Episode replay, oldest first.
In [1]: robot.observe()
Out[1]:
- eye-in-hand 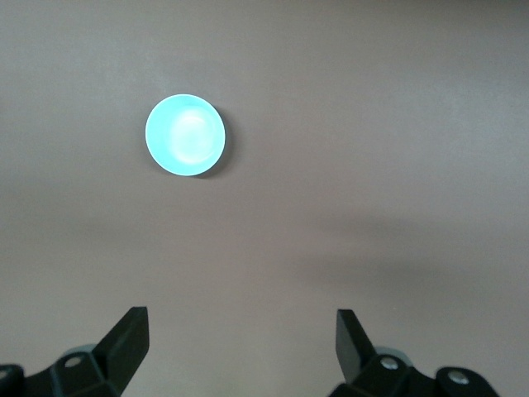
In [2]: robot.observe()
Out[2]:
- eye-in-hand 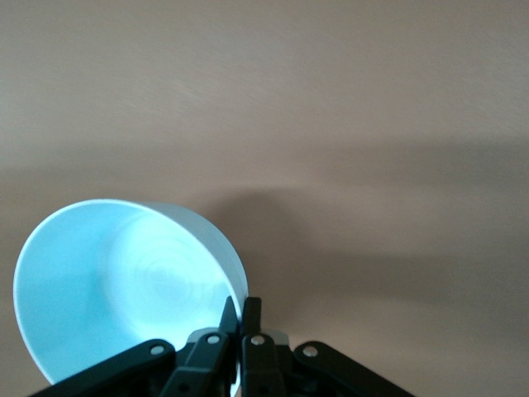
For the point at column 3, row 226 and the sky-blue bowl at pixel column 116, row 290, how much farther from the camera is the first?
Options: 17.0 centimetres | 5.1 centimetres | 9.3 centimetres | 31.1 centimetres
9.3 centimetres
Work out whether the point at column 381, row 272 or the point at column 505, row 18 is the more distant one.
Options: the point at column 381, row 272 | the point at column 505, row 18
the point at column 381, row 272
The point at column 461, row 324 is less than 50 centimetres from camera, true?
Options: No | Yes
Yes
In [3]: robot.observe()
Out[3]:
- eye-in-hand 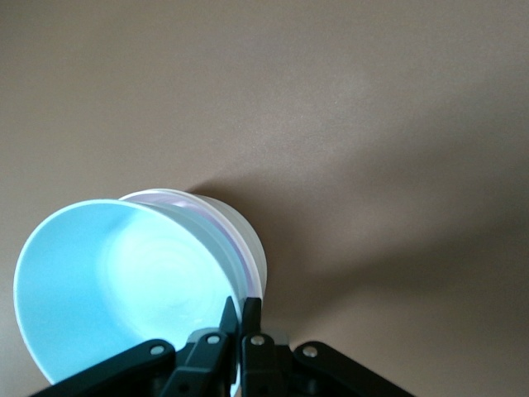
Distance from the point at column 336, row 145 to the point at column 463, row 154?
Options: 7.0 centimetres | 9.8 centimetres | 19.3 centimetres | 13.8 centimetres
7.0 centimetres
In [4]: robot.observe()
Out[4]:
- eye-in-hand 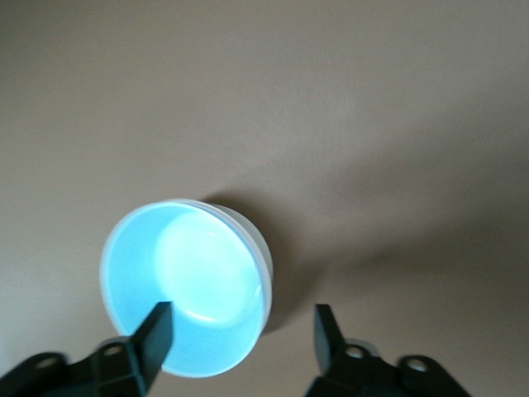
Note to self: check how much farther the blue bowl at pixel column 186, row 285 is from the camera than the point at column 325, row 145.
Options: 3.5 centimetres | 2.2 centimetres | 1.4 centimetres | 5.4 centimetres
3.5 centimetres
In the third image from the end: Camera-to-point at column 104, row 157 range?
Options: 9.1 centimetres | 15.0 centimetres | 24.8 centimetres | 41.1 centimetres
24.8 centimetres
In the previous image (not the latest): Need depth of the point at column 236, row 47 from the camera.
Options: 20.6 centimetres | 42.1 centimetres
20.6 centimetres
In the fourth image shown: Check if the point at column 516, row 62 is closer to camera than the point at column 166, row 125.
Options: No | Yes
Yes
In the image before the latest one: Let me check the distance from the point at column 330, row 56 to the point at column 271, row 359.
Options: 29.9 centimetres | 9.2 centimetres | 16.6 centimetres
16.6 centimetres
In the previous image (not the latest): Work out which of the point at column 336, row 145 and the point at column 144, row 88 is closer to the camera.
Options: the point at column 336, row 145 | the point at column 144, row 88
the point at column 336, row 145
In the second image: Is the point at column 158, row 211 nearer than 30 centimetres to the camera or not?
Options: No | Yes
Yes
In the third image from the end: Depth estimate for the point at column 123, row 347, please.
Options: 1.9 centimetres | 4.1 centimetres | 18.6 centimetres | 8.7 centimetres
18.6 centimetres
